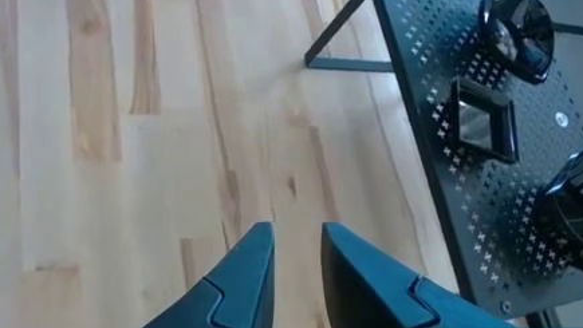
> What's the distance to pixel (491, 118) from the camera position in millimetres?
386 mm.
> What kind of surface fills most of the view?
A light wood-grain surface
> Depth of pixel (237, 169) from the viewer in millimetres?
449 mm.
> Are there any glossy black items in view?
Yes, there are some glossy black items on the right side.
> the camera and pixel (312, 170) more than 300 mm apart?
Yes.
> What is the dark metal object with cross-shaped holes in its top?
It is a perforated metal rack or shelf.
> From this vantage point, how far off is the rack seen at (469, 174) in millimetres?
368 mm.
